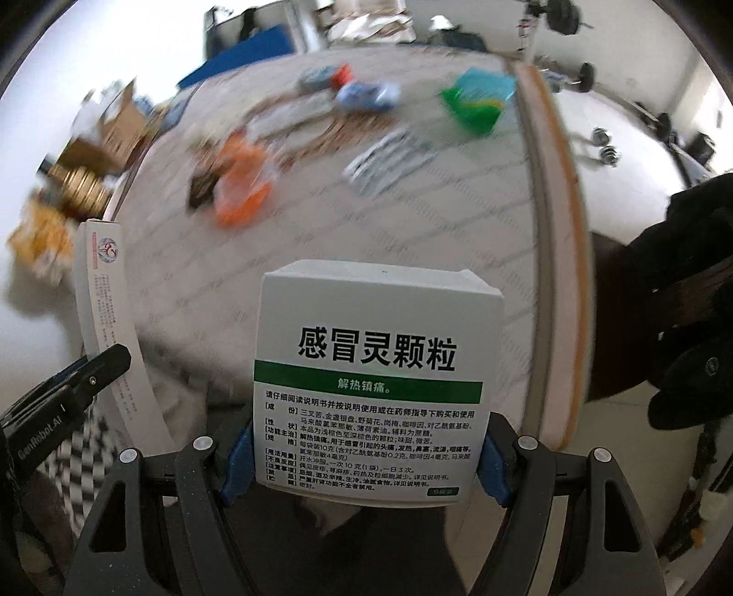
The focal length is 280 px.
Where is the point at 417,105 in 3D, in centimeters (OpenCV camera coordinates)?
(7.9, -29.9, 33.3)

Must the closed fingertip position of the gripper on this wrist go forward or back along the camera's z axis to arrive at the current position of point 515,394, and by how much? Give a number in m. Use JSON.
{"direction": "forward", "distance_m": 0.103}

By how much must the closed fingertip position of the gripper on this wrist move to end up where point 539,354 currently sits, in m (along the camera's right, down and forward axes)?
(0.169, 0.006, 0.107)

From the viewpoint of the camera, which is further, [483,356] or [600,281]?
[600,281]

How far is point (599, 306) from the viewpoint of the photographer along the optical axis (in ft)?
1.752

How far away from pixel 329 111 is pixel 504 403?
445 millimetres

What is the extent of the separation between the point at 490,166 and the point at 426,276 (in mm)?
288

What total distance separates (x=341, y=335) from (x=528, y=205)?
0.302 metres

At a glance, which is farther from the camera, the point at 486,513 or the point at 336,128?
the point at 486,513

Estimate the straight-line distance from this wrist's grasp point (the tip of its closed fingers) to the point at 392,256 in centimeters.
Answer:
18.0

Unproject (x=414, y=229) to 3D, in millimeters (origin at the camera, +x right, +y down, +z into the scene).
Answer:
(53, -85, 286)

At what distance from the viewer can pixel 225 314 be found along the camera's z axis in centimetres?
29.7

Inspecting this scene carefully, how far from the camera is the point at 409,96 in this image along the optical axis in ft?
1.116

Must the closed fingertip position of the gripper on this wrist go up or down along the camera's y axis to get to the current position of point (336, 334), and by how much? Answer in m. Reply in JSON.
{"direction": "up", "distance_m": 0.029}

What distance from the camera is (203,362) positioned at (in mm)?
288

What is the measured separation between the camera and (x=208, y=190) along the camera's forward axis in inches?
13.13

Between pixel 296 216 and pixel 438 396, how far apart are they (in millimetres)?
286

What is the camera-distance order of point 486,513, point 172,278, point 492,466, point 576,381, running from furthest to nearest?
point 486,513
point 172,278
point 576,381
point 492,466

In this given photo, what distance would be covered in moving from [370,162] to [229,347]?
0.893 feet

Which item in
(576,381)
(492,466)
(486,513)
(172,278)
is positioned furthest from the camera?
(486,513)

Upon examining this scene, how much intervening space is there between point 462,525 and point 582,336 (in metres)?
0.923

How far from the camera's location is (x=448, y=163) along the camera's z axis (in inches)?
11.82

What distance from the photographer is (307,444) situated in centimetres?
8.2

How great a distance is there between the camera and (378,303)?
8.2 cm

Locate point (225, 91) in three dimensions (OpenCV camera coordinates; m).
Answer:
(-0.305, -0.483, 0.436)

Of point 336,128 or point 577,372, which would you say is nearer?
point 577,372

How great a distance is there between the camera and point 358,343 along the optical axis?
8.2 cm
